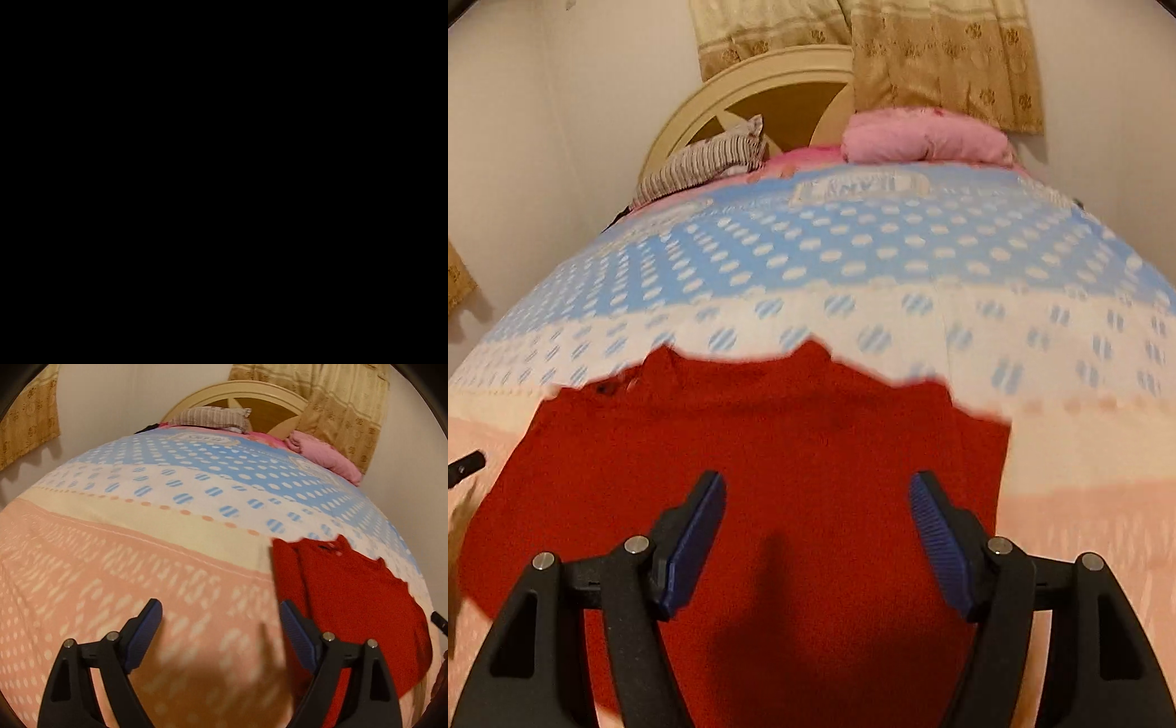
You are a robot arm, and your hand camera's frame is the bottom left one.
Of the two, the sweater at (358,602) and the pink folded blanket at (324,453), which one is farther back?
pink folded blanket
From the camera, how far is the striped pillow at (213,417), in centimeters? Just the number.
98.3
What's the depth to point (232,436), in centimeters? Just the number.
82.4
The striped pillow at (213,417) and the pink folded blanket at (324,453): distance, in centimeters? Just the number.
84.6
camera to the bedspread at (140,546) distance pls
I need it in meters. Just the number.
0.179
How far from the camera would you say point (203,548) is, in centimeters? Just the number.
19.3
